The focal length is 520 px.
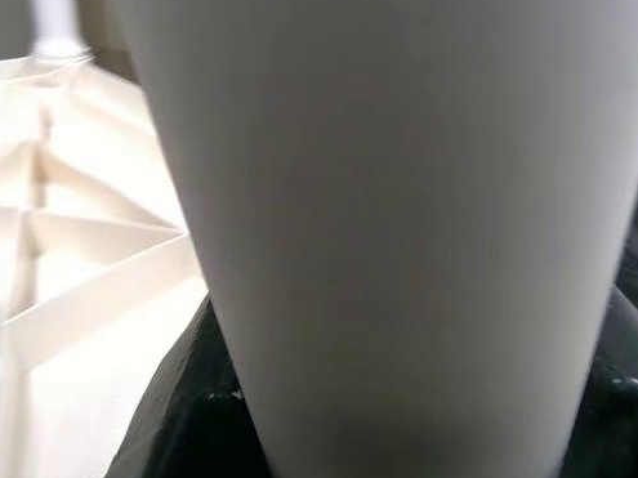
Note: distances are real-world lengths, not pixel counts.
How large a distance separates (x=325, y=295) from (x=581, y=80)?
0.103ft

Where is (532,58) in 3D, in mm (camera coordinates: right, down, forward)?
(17, -15, 40)

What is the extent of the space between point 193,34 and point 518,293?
0.131 feet

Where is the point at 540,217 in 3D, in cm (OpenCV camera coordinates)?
(2.1, -0.2, 4.8)

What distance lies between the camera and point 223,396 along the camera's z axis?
0.203 ft

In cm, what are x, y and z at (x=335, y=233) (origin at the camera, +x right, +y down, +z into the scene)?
(0.2, -0.1, 4.9)

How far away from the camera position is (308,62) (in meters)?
0.041

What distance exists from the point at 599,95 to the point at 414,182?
18 millimetres

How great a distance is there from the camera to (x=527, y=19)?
0.127 feet

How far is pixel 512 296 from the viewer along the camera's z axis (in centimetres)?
5.3

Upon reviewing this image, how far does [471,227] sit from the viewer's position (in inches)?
1.88

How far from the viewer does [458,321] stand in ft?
0.176

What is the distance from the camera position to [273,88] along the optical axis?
43 millimetres

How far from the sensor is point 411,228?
48 mm

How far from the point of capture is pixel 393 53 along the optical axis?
4.0cm
